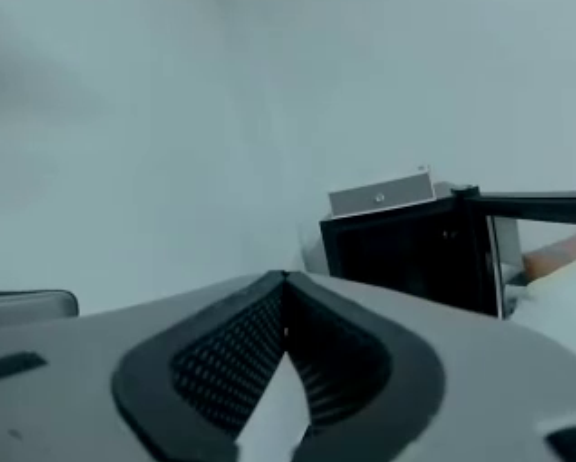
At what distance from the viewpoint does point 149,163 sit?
0.637m

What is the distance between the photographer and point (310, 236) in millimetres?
1051

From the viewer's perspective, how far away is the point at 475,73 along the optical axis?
74.3 cm

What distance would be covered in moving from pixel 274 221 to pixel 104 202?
0.623 meters

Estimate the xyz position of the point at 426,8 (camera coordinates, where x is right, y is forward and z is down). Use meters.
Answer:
(0.544, 0.730, -0.794)

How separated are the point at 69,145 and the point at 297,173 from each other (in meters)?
0.757

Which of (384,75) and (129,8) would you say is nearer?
(129,8)

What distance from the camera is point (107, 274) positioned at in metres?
0.523

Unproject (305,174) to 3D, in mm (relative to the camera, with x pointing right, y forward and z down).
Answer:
(66, 1018, -208)

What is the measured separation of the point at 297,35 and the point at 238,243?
856 mm

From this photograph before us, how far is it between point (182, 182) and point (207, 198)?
4.36 inches

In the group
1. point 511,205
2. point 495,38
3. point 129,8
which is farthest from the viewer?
point 495,38

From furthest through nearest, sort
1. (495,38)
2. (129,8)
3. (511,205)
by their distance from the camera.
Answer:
1. (495,38)
2. (129,8)
3. (511,205)

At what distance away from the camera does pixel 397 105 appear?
86.2 centimetres

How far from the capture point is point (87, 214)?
48.8 cm

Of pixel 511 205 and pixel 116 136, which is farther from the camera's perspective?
pixel 116 136

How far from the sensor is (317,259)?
1057mm

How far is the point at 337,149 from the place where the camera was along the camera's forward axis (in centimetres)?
96.2

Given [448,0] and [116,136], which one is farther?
[448,0]

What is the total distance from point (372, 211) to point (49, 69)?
777 mm

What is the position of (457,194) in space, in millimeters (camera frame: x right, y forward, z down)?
(379, 562, -62)

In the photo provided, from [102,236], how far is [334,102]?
2.808 ft

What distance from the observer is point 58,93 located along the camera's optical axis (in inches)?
16.17
